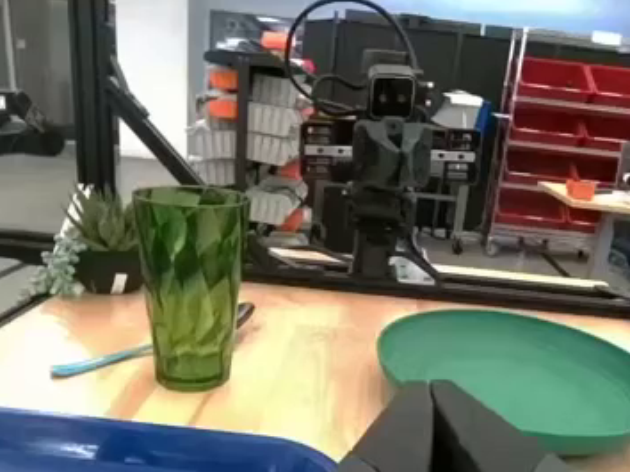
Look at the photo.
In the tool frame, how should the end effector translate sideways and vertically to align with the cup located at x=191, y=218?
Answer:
5.6 inches left, 1.3 inches down
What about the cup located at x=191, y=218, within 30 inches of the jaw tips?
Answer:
yes
